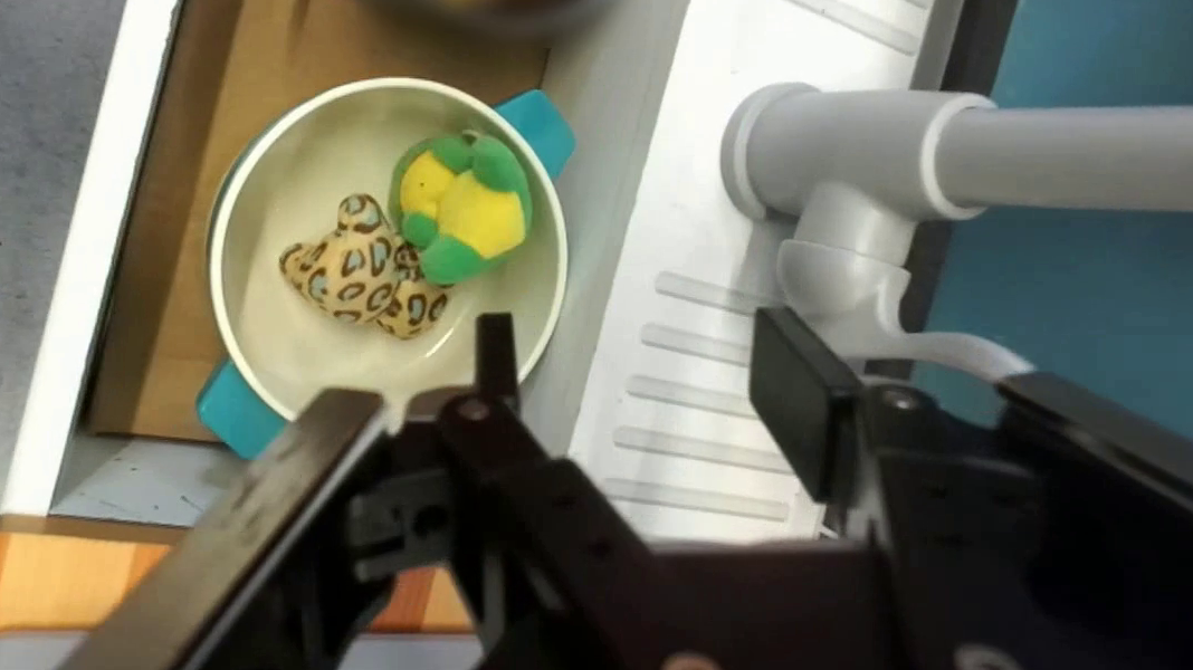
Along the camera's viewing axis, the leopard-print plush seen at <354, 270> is twelve inches out.
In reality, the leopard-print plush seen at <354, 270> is two inches wide.
